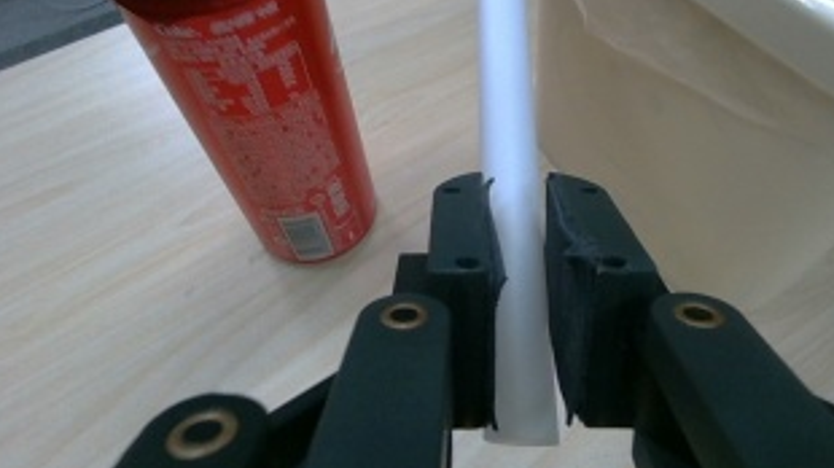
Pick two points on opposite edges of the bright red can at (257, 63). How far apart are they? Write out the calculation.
Physical size ~ 5.2 cm
Edges: (175, 101), (332, 30)
Apparent size = sqrt((332 - 175)**2 + (101 - 30)**2) = 172 px
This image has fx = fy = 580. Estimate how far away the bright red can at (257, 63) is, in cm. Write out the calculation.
Distance = focal length * physical size / apparent size = 580 * 5.2 / 172 = 17.5 cm
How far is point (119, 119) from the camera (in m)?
0.312
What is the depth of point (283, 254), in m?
0.247
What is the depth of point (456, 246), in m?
0.083
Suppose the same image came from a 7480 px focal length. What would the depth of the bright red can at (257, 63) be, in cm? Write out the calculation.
Distance = focal length * physical size / apparent size = 7480 * 5.2 / 172 = 226.1 cm
